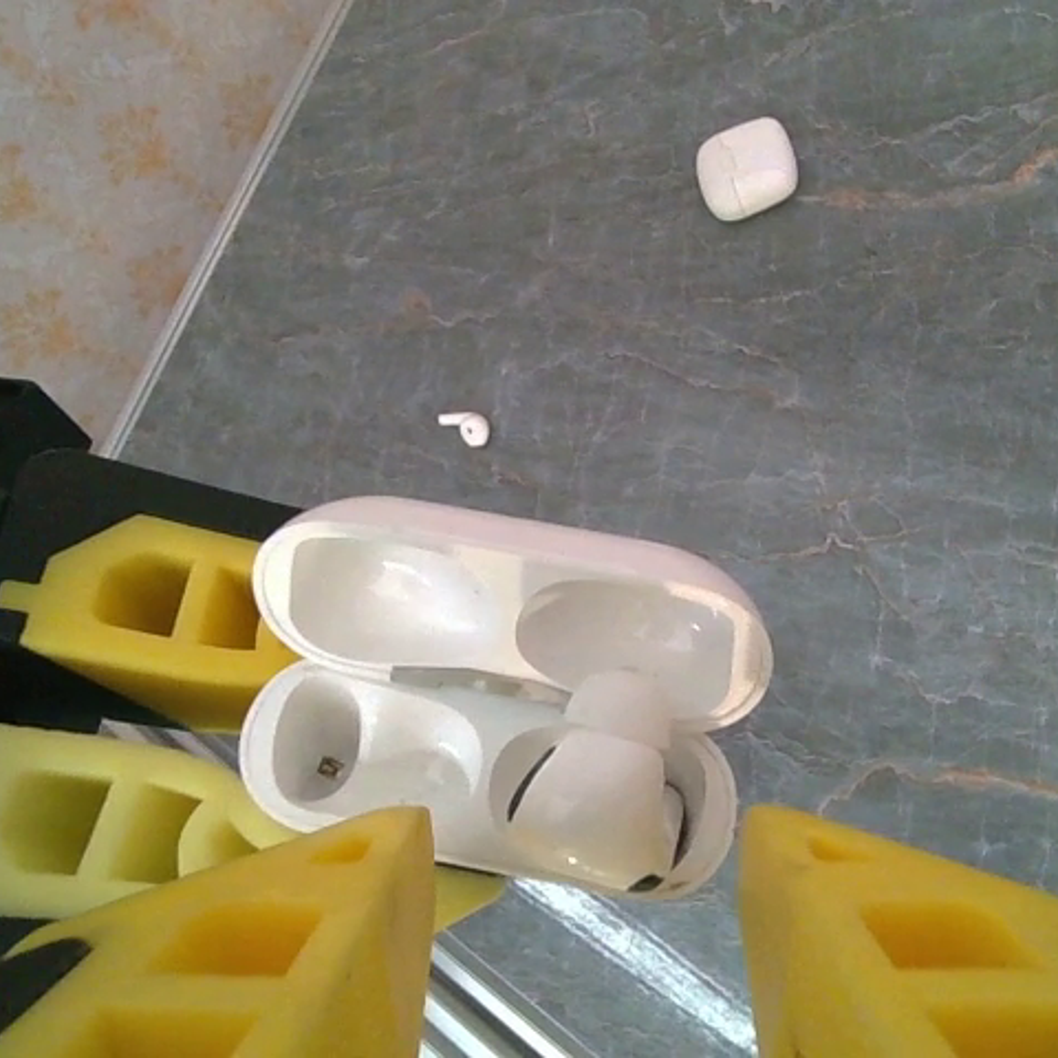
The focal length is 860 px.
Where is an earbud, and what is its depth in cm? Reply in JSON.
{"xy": [598, 810], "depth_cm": 9.3}
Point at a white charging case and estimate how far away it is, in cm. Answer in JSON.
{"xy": [446, 627], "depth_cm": 10.2}
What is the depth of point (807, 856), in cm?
7.7
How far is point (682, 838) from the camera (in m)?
0.101
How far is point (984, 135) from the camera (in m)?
0.381
